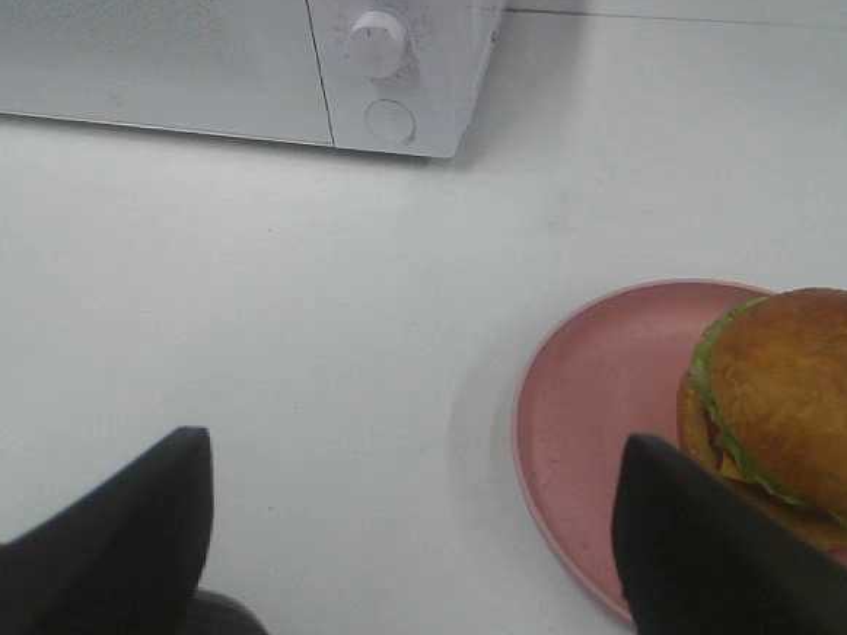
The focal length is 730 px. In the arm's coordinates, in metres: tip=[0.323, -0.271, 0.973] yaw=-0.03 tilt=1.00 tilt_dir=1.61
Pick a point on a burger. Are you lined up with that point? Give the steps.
Burger: at (799, 408)
Spot straight below the gripper: below the picture
Gap right in the picture: about 0.135 m
Gap up in the picture: about 0.083 m
Picture right, in the arm's axes = (cos(yaw), sin(yaw)) = (cos(-0.03), sin(-0.03)) = (1.000, -0.030)
Picture up, in the arm's axes = (-sin(yaw), cos(yaw)) = (0.030, 1.000)
Move = gap right * picture right + gap up * picture up = 0.135 * (1.000, -0.030) + 0.083 * (0.030, 1.000) = (0.137, 0.079) m
New position = tip + move = (0.323, -0.271) + (0.137, 0.079) = (0.460, -0.192) m
Distance to move = sqrt(0.137^2 + 0.079^2) = 0.158 m
Lined up (within 0.02 m)? 0.158 >= 0.02, so no
